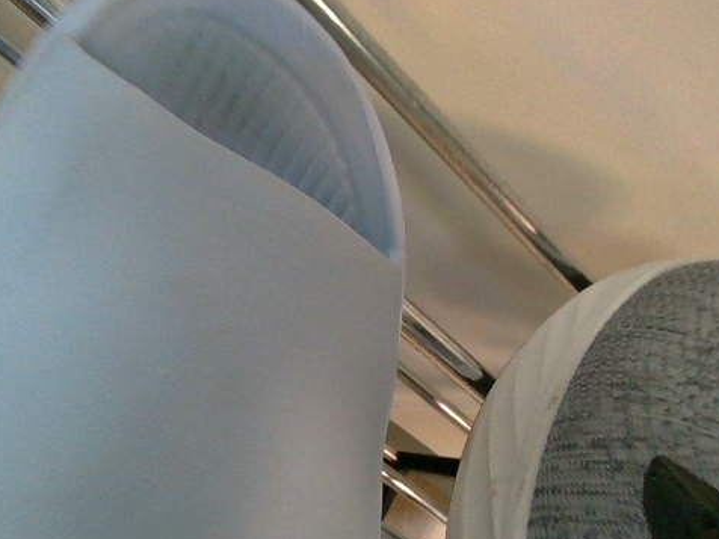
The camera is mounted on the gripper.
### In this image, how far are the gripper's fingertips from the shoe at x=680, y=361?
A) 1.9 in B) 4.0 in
B)

